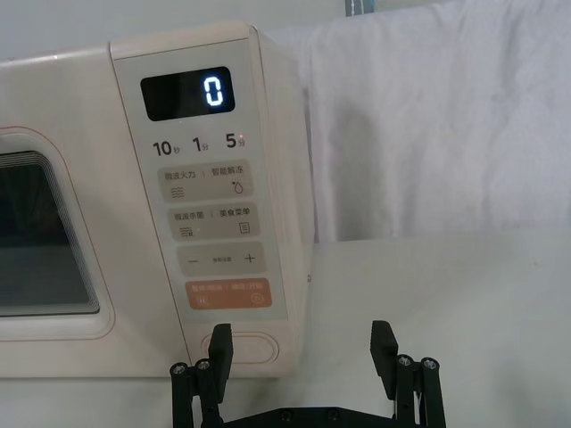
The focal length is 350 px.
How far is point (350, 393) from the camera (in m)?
0.258
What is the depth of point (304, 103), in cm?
51.6
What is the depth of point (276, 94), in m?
0.232
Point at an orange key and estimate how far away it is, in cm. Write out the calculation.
Location: (229, 292)
Edges: (187, 295), (270, 292)
Size in the image = sqrt((270 - 187)^2 + (295 - 292)^2) = 83 px
True size: about 5.8 cm
Distance from the camera = focal length * true size / size in the image = 350 * 5.8 / 83 = 24.5 cm
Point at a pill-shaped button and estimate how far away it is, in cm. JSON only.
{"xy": [245, 346], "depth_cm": 25.2}
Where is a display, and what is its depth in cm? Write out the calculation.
Location: (188, 94)
Edges: (143, 101), (231, 88)
Size in the image = sqrt((231 - 143)^2 + (101 - 88)^2) = 89 px
True size: about 5.1 cm
Distance from the camera = focal length * true size / size in the image = 350 * 5.1 / 89 = 20.1 cm
